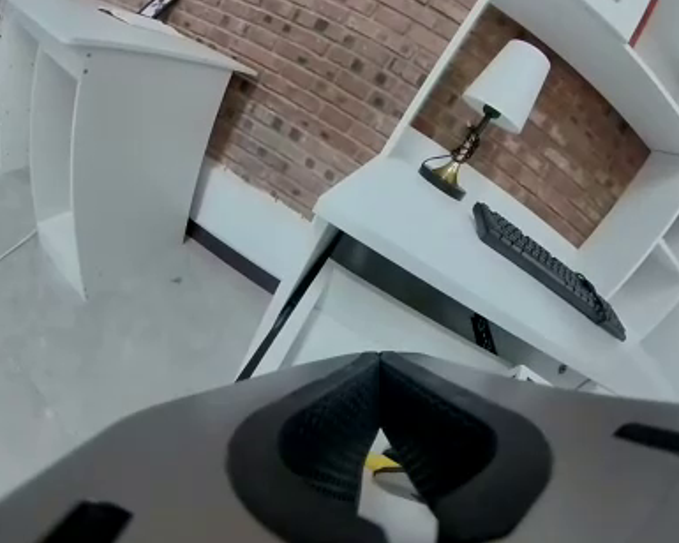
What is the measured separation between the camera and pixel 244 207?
1036 millimetres

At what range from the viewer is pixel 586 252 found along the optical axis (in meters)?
0.647

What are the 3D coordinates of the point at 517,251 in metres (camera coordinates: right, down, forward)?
(0.284, -0.025, 0.371)

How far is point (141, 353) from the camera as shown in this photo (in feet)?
2.462

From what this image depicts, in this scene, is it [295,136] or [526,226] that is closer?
[526,226]

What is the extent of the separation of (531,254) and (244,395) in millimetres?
473

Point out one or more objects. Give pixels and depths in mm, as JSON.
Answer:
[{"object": "lamp", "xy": [507, 92], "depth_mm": 396}]

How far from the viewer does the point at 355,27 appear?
60.3 cm

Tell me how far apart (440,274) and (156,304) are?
0.995m

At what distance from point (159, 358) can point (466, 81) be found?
126.0cm

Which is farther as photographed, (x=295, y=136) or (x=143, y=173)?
(x=295, y=136)

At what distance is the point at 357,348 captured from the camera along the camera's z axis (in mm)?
393

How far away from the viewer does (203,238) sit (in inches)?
45.06

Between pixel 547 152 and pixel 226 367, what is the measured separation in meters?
1.258

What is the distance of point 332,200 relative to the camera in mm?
223

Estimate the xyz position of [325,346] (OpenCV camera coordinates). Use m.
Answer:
(-0.020, 0.102, 0.367)

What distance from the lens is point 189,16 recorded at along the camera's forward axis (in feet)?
2.249

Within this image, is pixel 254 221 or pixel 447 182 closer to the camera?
pixel 447 182
